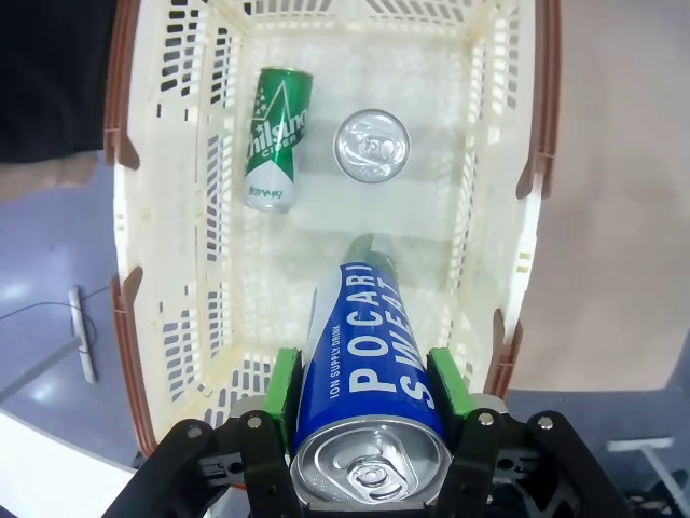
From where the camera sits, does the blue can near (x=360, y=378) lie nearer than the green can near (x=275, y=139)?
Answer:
yes
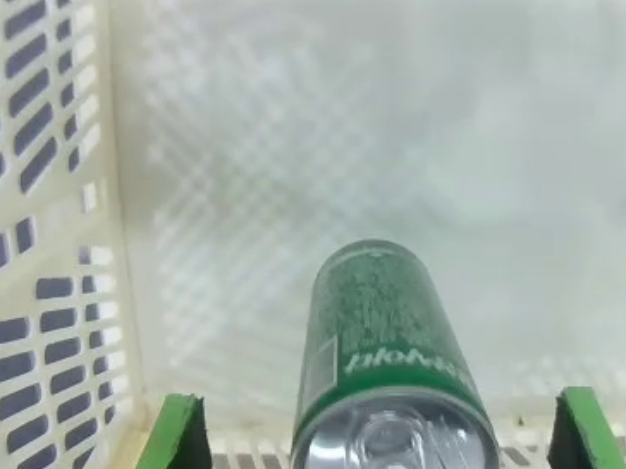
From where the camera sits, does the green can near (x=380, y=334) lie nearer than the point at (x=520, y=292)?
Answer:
yes
